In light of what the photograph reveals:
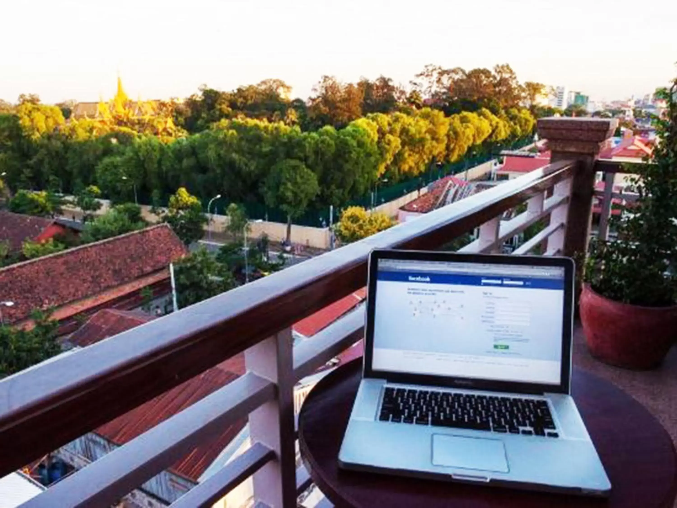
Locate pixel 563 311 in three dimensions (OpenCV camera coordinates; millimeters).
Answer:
(355, 91, 867)

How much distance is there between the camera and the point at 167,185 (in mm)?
20798

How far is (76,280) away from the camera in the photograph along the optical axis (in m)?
13.3

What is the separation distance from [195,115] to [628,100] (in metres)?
25.0

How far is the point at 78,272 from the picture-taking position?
528 inches

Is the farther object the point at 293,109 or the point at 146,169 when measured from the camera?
the point at 293,109

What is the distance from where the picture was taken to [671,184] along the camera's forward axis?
192 centimetres

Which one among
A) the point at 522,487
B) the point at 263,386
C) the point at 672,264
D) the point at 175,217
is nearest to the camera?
the point at 522,487

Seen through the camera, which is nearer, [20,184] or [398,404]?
[398,404]

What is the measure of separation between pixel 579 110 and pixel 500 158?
6.94m

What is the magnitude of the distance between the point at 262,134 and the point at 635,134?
15.3m

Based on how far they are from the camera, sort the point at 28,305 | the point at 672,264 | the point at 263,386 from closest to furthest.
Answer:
the point at 263,386
the point at 672,264
the point at 28,305

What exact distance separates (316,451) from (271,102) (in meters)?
27.0

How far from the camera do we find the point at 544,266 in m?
0.88

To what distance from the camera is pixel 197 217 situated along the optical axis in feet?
60.4

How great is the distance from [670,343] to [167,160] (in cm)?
1990

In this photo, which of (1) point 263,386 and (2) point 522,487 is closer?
(2) point 522,487

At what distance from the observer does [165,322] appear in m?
0.67

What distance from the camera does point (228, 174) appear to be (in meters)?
19.2

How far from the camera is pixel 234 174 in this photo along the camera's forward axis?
19126 mm

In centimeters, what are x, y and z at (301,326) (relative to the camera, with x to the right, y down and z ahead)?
(-14, 27, 208)

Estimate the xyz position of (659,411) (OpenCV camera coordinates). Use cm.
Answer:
(109, 54, 188)

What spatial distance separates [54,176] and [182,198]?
26.1 feet
